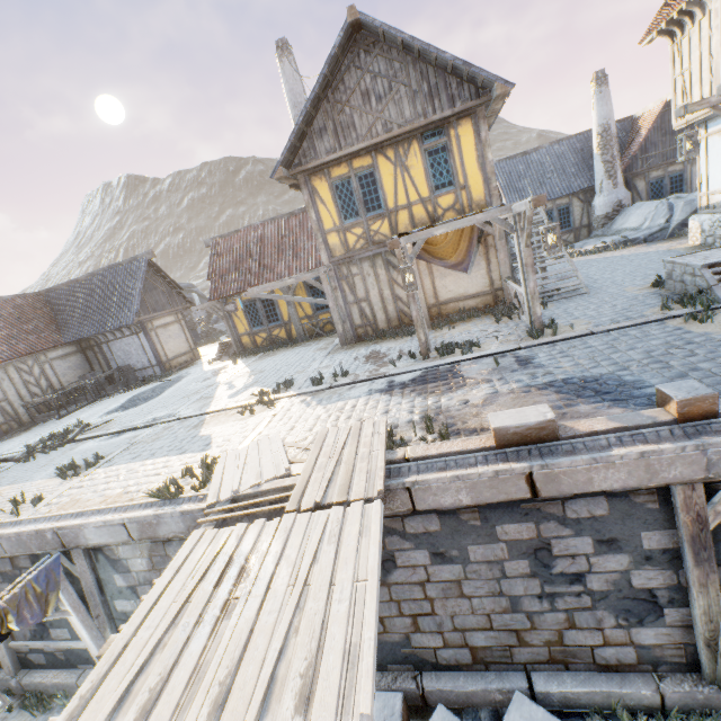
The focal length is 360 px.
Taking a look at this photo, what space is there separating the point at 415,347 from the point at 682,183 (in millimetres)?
19118

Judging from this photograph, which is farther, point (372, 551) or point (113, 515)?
point (113, 515)

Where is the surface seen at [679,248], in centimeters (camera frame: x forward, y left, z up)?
(1309, -1160, 407)

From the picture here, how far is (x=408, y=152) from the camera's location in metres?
11.0

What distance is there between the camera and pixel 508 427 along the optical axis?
448 cm

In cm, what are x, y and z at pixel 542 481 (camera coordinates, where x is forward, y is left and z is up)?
(417, -211, -140)

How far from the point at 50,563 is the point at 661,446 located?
8534 mm

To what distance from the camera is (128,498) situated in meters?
6.41

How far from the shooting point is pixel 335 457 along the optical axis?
16.8ft

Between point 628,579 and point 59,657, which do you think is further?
point 59,657

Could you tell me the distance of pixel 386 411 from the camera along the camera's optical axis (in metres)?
6.82

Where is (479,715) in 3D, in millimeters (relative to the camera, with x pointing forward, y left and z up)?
(4828, -1592, -4760)

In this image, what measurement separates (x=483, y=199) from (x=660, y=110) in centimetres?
1441

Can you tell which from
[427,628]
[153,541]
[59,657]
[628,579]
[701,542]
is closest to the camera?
[701,542]

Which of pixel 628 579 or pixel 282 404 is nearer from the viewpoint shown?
pixel 628 579

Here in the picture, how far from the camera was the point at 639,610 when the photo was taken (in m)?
4.38

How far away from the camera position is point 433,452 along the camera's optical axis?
189 inches

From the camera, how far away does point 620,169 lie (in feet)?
60.4

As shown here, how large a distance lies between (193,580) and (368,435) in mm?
2835

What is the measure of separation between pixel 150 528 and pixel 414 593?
4094 mm

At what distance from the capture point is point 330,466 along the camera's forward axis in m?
4.93

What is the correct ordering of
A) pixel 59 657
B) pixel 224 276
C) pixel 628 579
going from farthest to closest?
pixel 224 276, pixel 59 657, pixel 628 579

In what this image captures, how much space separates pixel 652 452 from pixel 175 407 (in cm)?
1212
